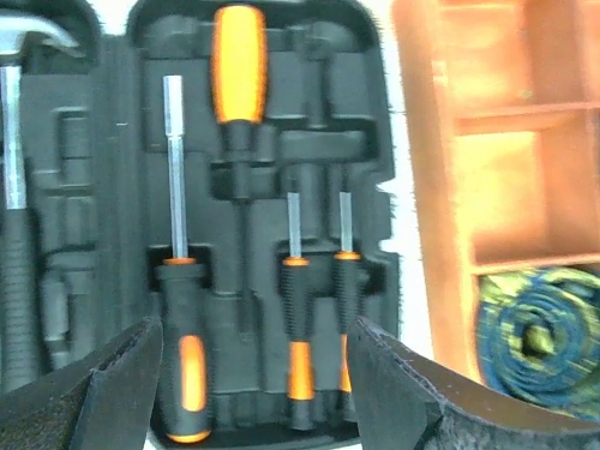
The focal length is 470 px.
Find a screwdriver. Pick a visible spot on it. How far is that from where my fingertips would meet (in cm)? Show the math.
Where the fingertips would meet: at (252, 328), depth ≈ 14.9 cm
Screwdriver: at (185, 372), depth ≈ 24.5 cm
Forward = object depth − fingertip depth = 24.5 − 14.9 = 9.6 cm
Right of the fingertips ≈ -3.6 cm
Down from the fingertips ≈ 3.5 cm
Total distance = √(forward² + right² + down²) = √(9.6² + (-3.6)² + 3.5²) = 10.8 cm
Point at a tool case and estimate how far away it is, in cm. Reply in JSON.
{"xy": [95, 147], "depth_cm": 24.9}
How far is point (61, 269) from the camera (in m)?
0.246
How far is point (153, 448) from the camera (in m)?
0.275
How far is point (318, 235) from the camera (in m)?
0.262
